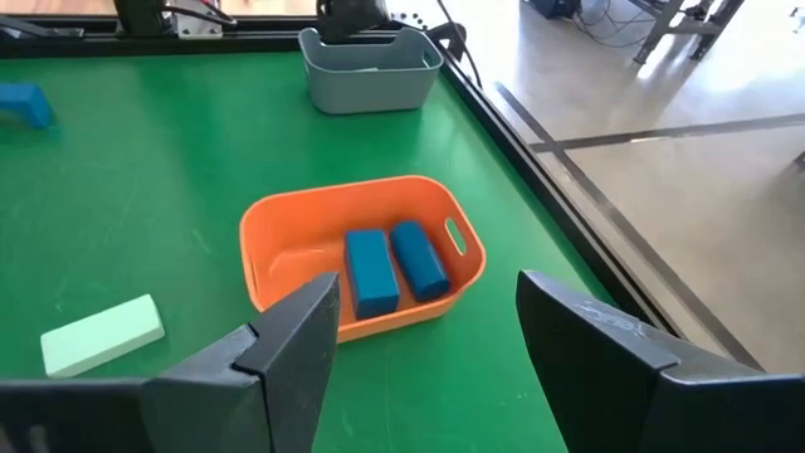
Plotting raw top-origin pixel (x, y) centers on a standard y-up chart, which point sits nearer the chart's bottom, the dark blue block located at (23, 101) or the pale mint-green block located at (102, 337)?
Answer:
The dark blue block.
Which way should the dark blue block located at (23, 101) slide to get closer to the centre of the photo, right or left?
Answer:
Right.
When laying out callouts, which side of the dark blue block located at (23, 101), right or left, is nearer the gripper?
Answer:
Right.
Of the two upright gridlines in a rule-of-thirds overlay, which one, right or left, is more distant from the pale mint-green block located at (102, 337)?
Answer:
Right.
